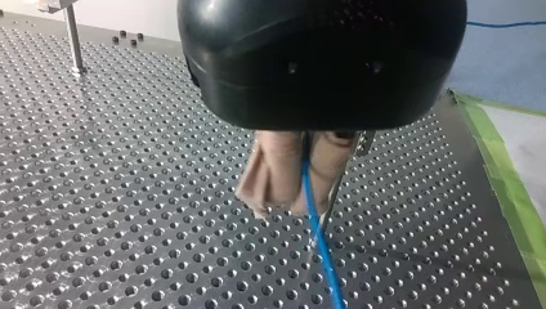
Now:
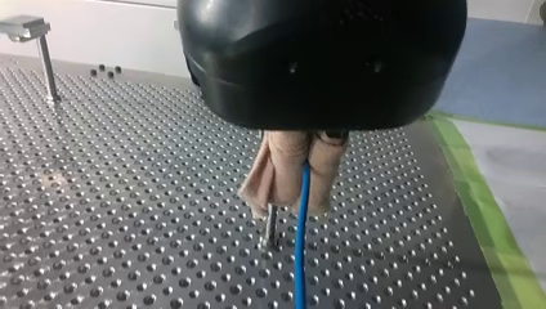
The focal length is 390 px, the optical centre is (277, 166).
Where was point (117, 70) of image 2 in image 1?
[140, 37]
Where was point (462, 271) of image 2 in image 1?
[505, 278]
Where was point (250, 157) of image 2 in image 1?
hidden
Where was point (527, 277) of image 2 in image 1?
out of view
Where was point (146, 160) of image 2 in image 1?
[184, 146]
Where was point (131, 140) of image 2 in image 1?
[166, 123]
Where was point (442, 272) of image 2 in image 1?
[485, 279]
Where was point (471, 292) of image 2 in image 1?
[514, 301]
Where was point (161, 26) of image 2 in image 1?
out of view
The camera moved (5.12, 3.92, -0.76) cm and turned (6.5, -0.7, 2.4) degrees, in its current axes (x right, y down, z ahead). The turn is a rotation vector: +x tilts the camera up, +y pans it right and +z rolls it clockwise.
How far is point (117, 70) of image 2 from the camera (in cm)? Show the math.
Match in image 1: (140, 37)
Lens distortion: small
Without the rotation = (140, 37) rotated by (-6.5, 0.7, -2.4) degrees = (145, 90)
Shift in x = 145 - 117 = 28 px
Pixels from centre = 145 - 277 = -132 px
Depth = (focal length · move right - pixels from centre · move ahead) / shift = (390 · 5.12 - (-132) · (-0.76)) / 28 = (1996.8 - 100.32) / 28 = 1896.48 / 28 = 67.7 cm
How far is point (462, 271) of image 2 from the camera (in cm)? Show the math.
Match in image 1: (505, 278)
Lens distortion: small
Without the rotation = (505, 278) rotated by (-6.5, 0.7, -2.4) degrees = (526, 318)
Shift in x = 526 - 462 = 64 px
Pixels from centre = 526 - 277 = 249 px
Depth = (focal length · move right - pixels from centre · move ahead) / shift = (390 · 5.12 - 249 · (-0.76)) / 64 = (1996.8 - (-189.24)) / 64 = 2186.04 / 64 = 34.2 cm
